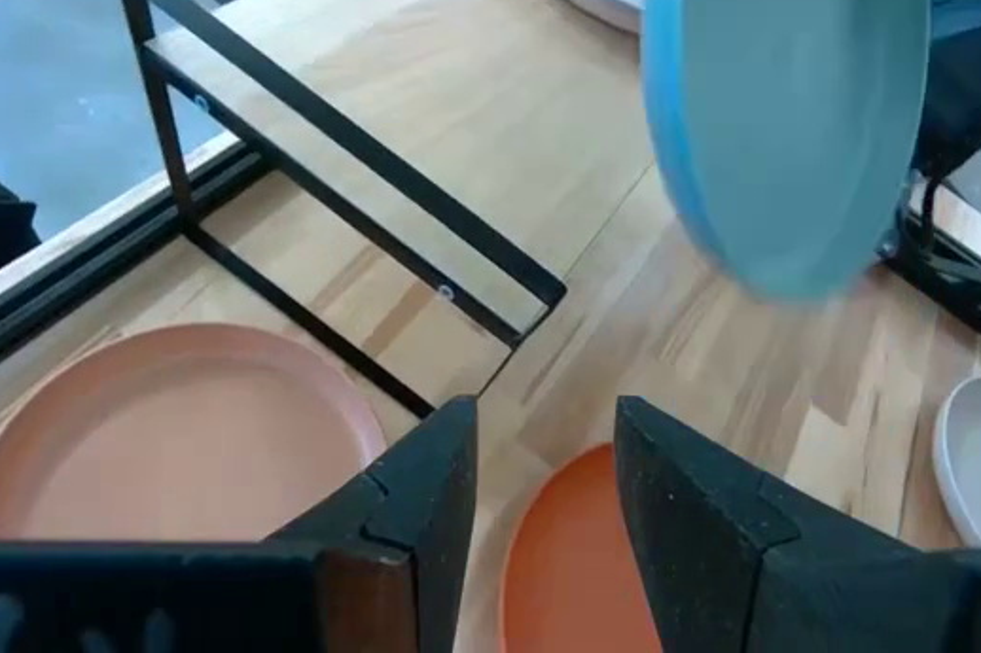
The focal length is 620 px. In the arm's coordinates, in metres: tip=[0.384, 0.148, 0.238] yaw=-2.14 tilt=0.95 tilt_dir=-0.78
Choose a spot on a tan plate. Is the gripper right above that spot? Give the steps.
Tan plate: pixel (201, 428)
Where the gripper would land: (380, 609)
Error right in the image ≈ -0.104 m
Error up in the image ≈ 0.083 m
Image right, in the arm's axes = (cos(yaw), sin(yaw)) = (cos(-2.14), sin(-2.14)) = (-0.539, -0.842)
Image up, in the arm's axes = (-sin(yaw), cos(yaw)) = (0.842, -0.539)
Move = error right × image right + error up × image up = -0.104 × (-0.539, -0.842) + 0.083 × (0.842, -0.539) = (0.126, 0.043) m
Target = tip + move = (0.384, 0.148) + (0.126, 0.043) = (0.510, 0.191) m
Length of the move = √(0.126² + 0.043²) = 0.133 m
Lined up (within 0.02 m)? 0.133 ≥ 0.02, so no
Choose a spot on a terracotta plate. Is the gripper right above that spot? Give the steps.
Terracotta plate: pixel (576, 608)
Where the gripper would land: (380, 609)
Error right in the image ≈ 0.105 m
Error up in the image ≈ 0.004 m
Image right, in the arm's axes = (cos(yaw), sin(yaw)) = (cos(-2.14), sin(-2.14)) = (-0.539, -0.842)
Image up, in the arm's axes = (-sin(yaw), cos(yaw)) = (0.842, -0.539)
Move = error right × image right + error up × image up = 0.105 × (-0.539, -0.842) + 0.004 × (0.842, -0.539) = (-0.053, -0.091) m
Target = tip + move = (0.384, 0.148) + (-0.053, -0.091) = (0.331, 0.057) m
Length of the move = √((-0.053)² + (-0.091)²) = 0.105 m
Lined up (within 0.02 m)? 0.105 ≥ 0.02, so no
